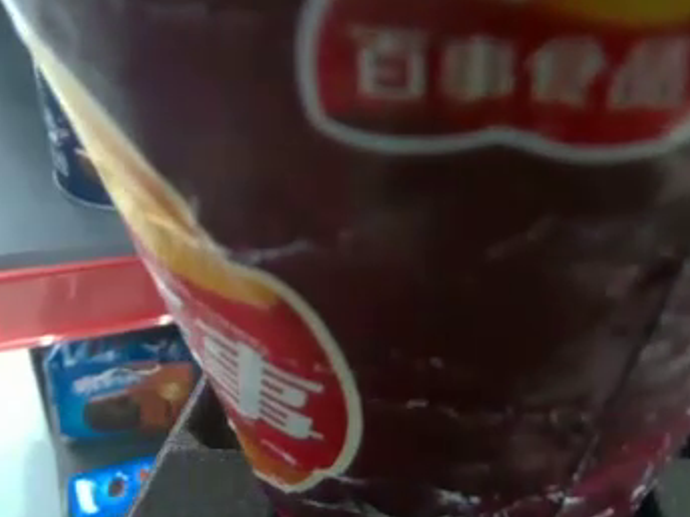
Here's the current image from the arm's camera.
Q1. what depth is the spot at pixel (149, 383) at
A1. 67.0 centimeters

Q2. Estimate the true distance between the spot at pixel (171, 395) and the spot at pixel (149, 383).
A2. 2.6 centimeters

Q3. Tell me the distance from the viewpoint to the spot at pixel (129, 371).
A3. 66.2 centimeters

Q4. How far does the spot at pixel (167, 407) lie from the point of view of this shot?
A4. 68.1 centimeters

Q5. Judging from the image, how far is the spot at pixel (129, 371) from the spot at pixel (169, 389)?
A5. 4.4 centimeters

